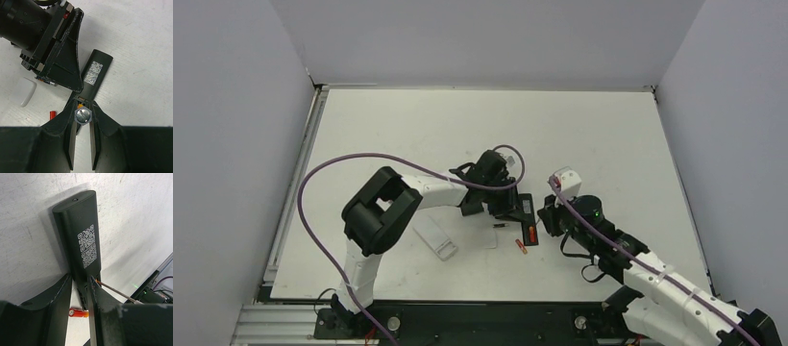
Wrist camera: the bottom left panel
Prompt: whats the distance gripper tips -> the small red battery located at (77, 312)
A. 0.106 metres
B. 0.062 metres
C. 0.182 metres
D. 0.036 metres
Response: B.

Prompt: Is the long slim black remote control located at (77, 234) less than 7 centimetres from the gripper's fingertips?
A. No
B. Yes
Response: B.

